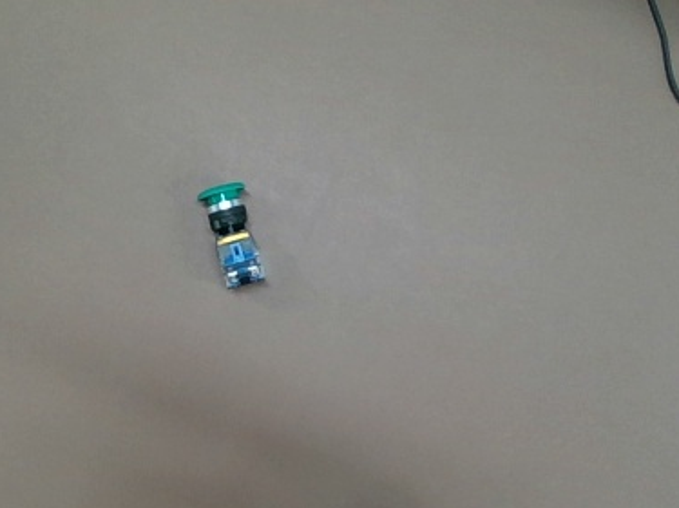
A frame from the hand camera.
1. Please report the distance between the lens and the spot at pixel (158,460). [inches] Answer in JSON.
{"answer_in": 21.7}
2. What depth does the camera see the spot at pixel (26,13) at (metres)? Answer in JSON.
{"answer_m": 0.554}
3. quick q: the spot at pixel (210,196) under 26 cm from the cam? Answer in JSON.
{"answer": false}
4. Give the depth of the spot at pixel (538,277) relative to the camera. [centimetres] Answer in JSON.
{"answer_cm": 57.7}
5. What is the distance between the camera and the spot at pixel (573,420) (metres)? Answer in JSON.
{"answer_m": 0.575}
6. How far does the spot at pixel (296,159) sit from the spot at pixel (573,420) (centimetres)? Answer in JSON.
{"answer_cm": 30.7}
